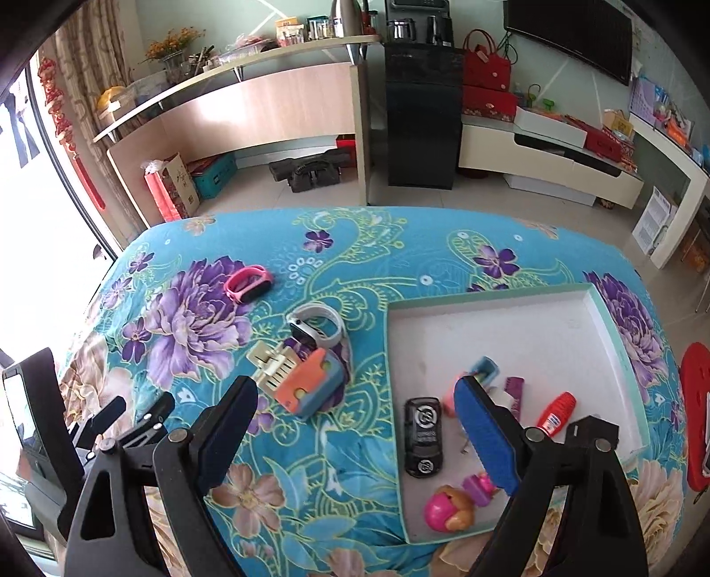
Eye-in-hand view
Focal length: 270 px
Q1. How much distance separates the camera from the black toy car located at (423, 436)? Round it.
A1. Estimated at 0.19 m.

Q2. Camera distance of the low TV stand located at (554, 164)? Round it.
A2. That's 0.94 m.

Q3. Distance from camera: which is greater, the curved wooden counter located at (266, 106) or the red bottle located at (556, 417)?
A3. It would be the curved wooden counter.

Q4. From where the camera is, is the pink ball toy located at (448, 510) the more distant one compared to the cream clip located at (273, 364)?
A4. no

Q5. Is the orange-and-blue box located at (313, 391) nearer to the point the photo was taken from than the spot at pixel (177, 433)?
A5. no

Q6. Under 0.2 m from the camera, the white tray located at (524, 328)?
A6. no

